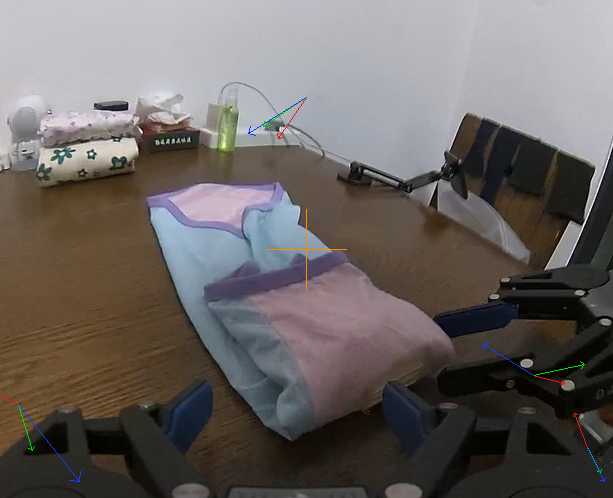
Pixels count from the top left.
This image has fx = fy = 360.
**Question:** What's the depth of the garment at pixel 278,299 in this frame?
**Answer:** ~21.2 cm

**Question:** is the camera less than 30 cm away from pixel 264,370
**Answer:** yes

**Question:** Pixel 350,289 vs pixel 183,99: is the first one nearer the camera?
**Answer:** yes

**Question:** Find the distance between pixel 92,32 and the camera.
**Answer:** ~49.6 cm

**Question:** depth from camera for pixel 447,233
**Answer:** ~46.6 cm

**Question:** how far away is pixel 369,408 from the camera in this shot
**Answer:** ~18.9 cm

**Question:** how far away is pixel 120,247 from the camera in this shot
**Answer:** ~29.9 cm

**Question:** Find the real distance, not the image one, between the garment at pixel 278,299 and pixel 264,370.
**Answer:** ~4.9 cm

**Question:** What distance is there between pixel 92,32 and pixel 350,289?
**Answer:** ~65.9 cm

